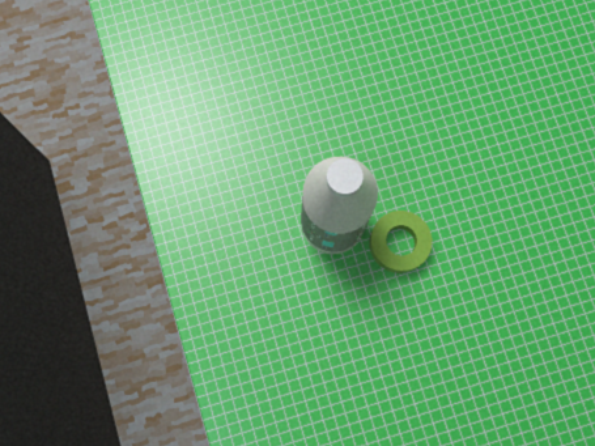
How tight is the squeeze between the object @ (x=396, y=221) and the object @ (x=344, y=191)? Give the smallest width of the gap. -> 8 millimetres.
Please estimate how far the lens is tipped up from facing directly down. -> 12 degrees.
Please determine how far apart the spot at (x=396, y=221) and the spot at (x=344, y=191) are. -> 179 millimetres.
